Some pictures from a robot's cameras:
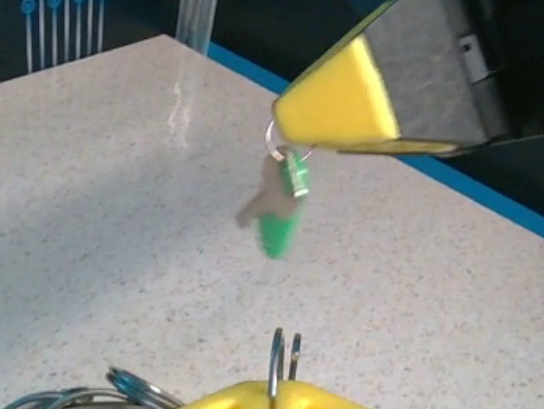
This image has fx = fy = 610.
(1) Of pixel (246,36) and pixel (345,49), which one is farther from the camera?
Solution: pixel (246,36)
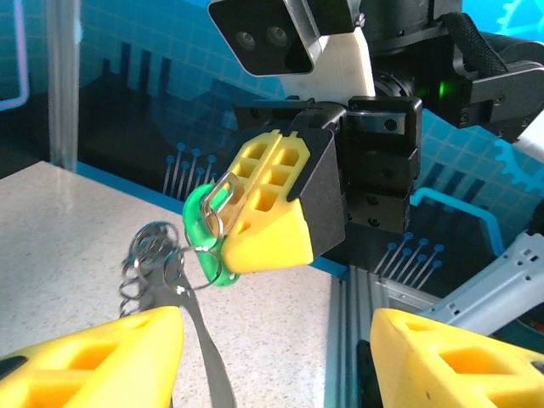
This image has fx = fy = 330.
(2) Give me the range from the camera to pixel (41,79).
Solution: approx. 25.9 inches
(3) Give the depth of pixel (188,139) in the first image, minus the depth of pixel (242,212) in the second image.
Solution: 22.1 inches
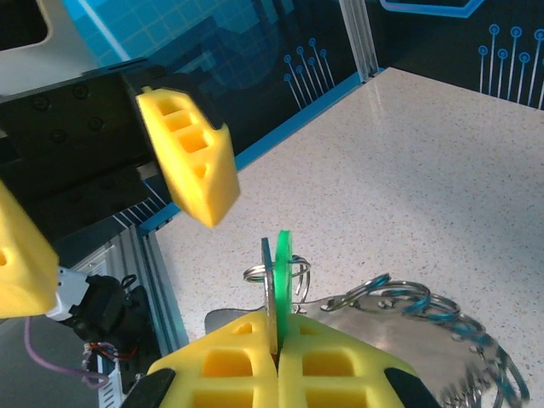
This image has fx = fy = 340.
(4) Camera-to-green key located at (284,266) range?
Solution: approx. 2.9 inches
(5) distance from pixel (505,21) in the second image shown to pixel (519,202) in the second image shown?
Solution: approx. 13.0 inches
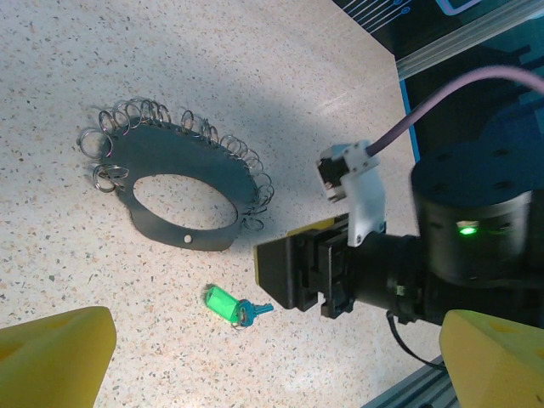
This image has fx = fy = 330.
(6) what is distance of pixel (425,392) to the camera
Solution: approx. 22.4 inches
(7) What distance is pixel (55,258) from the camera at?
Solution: approx. 9.1 inches
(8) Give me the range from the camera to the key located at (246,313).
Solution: approx. 13.1 inches
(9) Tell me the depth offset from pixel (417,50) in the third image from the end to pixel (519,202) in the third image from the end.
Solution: approx. 16.2 inches
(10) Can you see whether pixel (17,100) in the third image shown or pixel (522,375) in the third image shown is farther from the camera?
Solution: pixel (522,375) in the third image shown
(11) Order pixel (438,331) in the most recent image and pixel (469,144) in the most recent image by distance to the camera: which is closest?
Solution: pixel (469,144) in the most recent image
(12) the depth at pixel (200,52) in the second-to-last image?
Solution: approx. 27.9 inches
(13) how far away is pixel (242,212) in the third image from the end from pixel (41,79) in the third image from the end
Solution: approx. 28.9 inches
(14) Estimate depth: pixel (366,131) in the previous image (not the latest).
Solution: approx. 27.8 inches
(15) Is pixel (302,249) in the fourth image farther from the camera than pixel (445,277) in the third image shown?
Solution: no
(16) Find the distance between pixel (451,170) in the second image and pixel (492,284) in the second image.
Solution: approx. 12.1 inches
